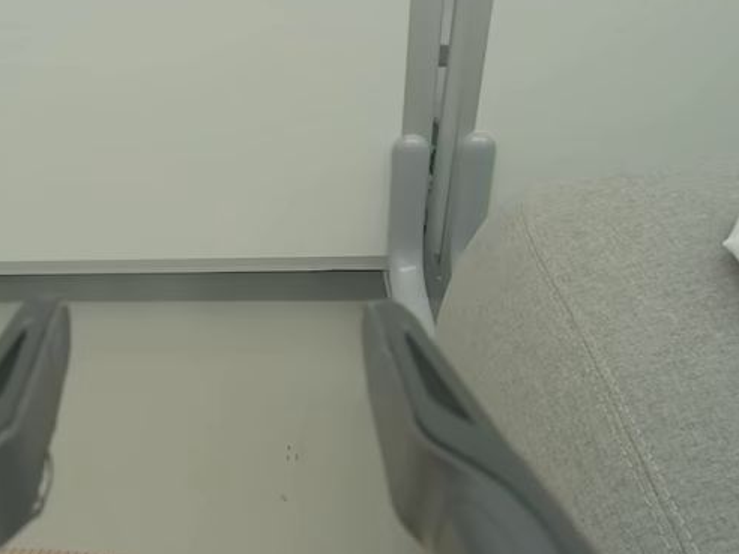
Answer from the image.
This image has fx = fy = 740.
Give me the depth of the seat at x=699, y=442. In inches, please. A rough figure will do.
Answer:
About 14 inches.
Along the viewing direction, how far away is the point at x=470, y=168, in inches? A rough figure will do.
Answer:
About 35 inches.
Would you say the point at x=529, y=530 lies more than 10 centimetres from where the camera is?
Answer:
No.
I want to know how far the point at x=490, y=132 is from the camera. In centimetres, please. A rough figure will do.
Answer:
About 88 centimetres.
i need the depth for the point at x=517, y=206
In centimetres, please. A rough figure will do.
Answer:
About 55 centimetres.
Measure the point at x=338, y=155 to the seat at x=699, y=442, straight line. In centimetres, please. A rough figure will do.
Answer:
About 60 centimetres.
